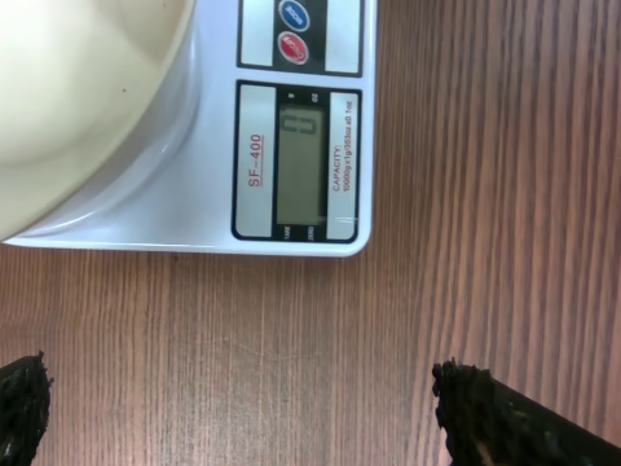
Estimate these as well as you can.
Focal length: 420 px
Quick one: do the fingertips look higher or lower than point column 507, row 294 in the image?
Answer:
lower
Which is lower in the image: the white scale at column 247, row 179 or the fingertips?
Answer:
the fingertips
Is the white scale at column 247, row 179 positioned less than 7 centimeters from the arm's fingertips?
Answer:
no
